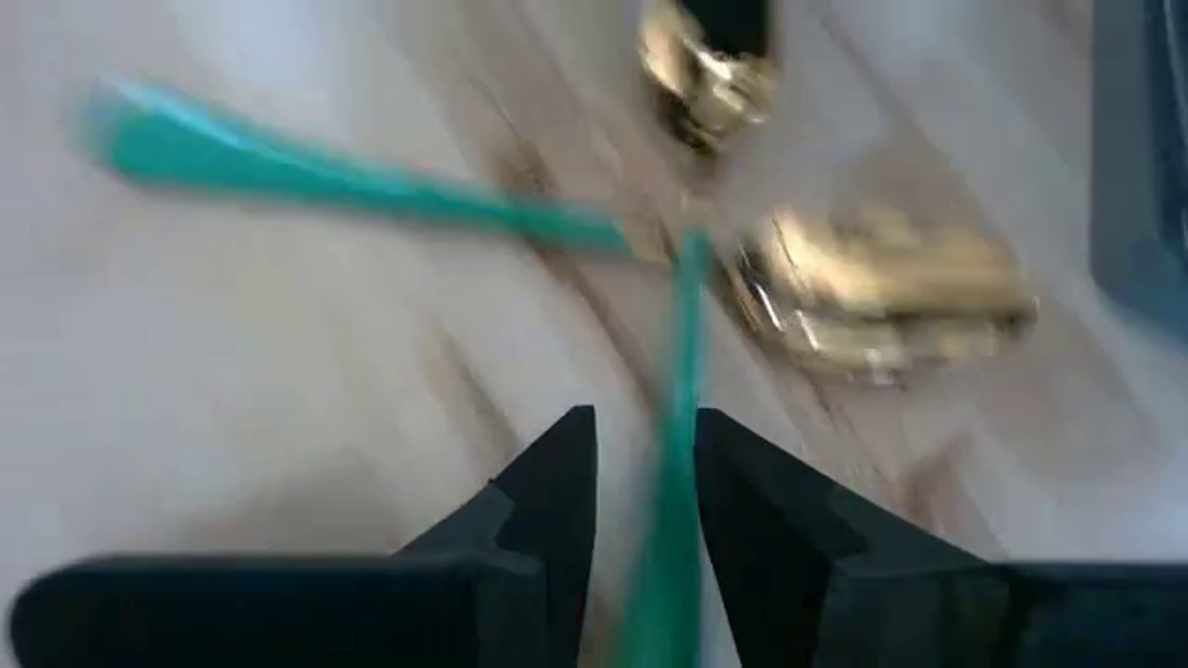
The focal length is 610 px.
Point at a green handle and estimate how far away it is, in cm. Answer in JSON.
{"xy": [162, 138], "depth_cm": 12.8}
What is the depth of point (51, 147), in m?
0.12
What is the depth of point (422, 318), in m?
0.13
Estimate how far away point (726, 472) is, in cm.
8.7
